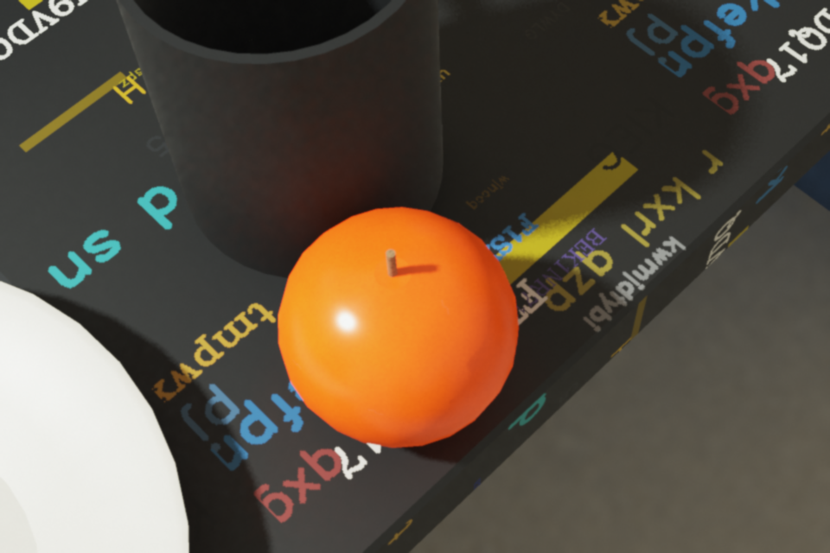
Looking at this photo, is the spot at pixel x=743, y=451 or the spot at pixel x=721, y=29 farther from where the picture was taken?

the spot at pixel x=743, y=451

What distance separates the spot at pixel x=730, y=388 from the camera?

Roughly 1177 mm from the viewpoint.

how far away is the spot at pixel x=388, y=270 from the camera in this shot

342 mm.

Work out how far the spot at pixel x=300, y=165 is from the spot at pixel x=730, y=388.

I get 881 mm.

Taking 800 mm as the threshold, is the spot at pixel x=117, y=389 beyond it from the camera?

no

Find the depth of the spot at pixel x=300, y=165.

Looks like 361 mm.

